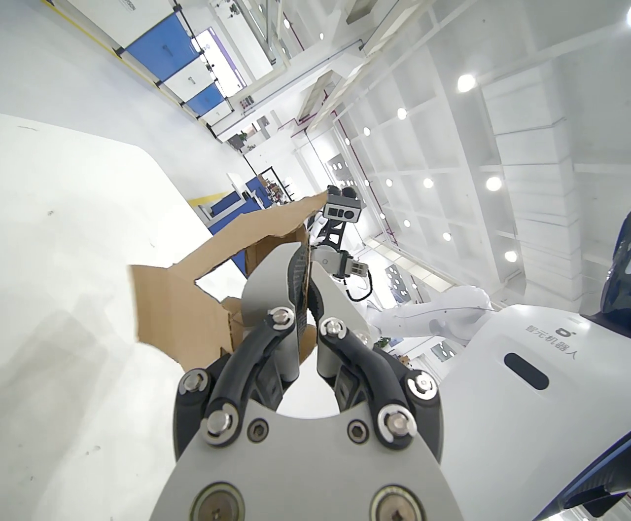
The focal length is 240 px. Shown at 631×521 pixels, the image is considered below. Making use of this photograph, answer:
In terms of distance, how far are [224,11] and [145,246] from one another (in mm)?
7450

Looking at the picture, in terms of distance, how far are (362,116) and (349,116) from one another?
838 millimetres

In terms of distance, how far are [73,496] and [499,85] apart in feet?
14.40

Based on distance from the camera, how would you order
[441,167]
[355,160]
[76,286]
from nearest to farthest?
1. [76,286]
2. [441,167]
3. [355,160]

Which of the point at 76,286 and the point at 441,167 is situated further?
the point at 441,167

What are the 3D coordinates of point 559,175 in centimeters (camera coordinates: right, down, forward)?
(313.8, -113.2, 268.3)

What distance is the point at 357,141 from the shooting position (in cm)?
672.4

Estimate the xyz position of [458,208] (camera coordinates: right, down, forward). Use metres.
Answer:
(2.990, -1.151, 4.563)

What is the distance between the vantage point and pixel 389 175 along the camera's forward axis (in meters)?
6.17

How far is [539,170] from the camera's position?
2.88 meters

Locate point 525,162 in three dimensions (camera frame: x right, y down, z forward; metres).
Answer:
(2.952, -1.411, 2.994)

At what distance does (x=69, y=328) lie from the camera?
0.701 ft

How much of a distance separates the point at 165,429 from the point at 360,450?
0.29 m

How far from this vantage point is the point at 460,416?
36.7 centimetres

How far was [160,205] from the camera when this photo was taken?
0.52 meters

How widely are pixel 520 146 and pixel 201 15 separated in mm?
6432

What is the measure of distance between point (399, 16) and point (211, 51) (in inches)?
161.75

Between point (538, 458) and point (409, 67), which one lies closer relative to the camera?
point (538, 458)

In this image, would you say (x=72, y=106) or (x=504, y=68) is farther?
(x=504, y=68)

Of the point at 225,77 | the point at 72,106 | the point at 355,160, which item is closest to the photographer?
the point at 72,106

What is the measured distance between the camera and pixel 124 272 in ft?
1.05

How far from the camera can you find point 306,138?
6.76 metres

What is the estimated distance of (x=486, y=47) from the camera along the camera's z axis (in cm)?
255.5
